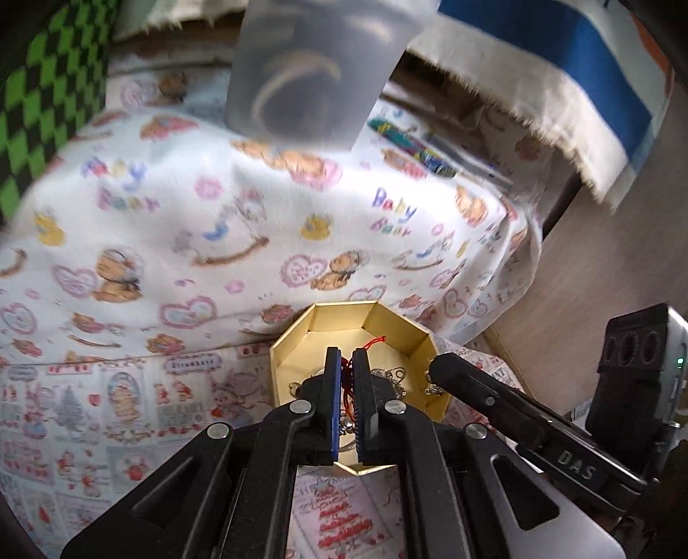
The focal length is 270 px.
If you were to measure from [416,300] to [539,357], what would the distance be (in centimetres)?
20.0

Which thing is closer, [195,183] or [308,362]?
[195,183]

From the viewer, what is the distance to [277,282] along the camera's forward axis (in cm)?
15.0

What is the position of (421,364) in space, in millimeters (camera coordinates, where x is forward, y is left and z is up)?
(200, -63, -63)

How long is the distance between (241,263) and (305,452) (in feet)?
0.311

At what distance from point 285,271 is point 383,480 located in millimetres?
156

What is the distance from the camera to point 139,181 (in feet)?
0.228

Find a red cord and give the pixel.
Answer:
(376, 341)

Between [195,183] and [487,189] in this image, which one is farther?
[487,189]

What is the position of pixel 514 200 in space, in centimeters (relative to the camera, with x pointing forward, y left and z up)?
(21.4, -17.4, 8.7)

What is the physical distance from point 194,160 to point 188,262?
0.051 metres

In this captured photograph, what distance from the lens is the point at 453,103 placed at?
0.242 m

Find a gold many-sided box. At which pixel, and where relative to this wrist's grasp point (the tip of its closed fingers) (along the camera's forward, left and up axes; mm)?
[399, 326], offset (73, -45, 4)

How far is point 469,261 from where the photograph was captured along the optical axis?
232mm

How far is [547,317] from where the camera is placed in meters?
0.253

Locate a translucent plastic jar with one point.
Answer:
[318, 72]

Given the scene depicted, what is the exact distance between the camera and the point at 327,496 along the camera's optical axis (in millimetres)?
130

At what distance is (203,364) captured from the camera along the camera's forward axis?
163mm

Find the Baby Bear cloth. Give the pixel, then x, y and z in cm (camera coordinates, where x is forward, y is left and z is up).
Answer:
[214,224], at (10.1, 5.4, 2.7)

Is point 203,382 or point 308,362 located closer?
point 203,382

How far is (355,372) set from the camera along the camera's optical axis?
10.2 centimetres
